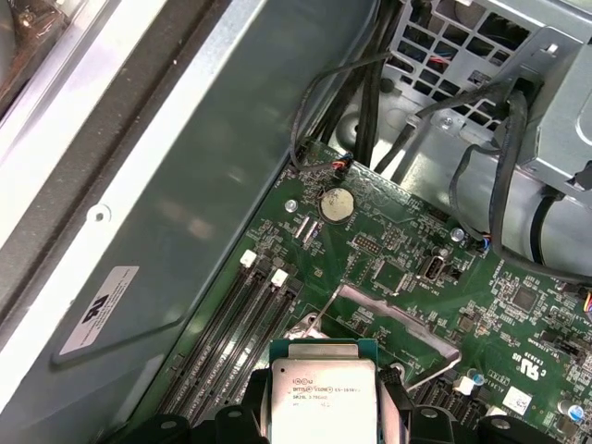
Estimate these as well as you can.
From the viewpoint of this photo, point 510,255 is 21 centimeters away.
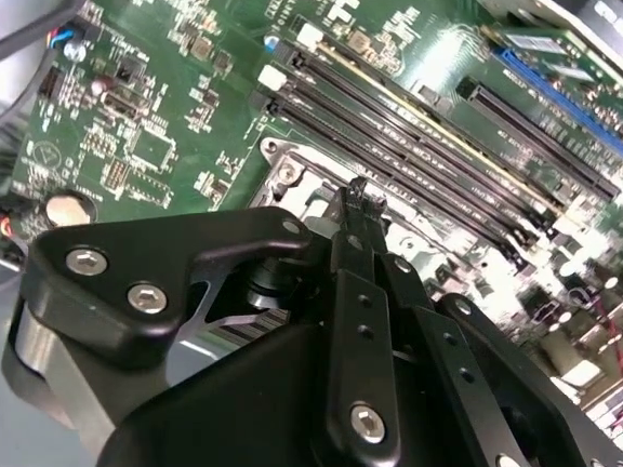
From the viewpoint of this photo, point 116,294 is 7 centimeters away.
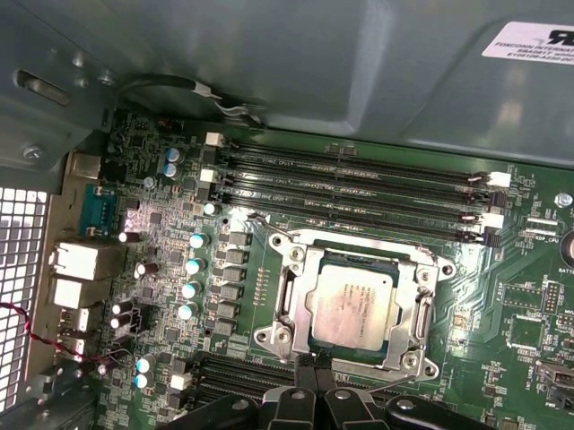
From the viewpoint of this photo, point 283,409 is 10 centimeters away.
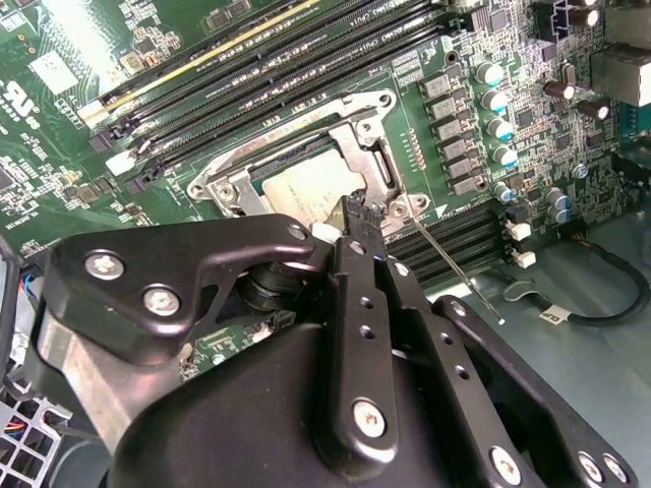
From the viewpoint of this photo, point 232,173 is 18 centimeters away.
